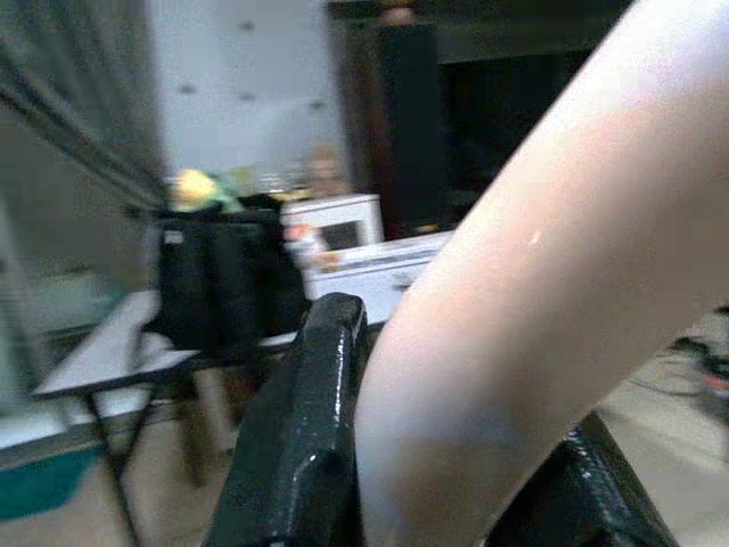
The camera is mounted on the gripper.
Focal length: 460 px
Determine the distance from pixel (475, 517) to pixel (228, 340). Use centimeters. It's about 78.3 centimeters.
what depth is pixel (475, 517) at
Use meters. Somewhere near 0.062 meters.
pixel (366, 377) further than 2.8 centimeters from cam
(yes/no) Yes.
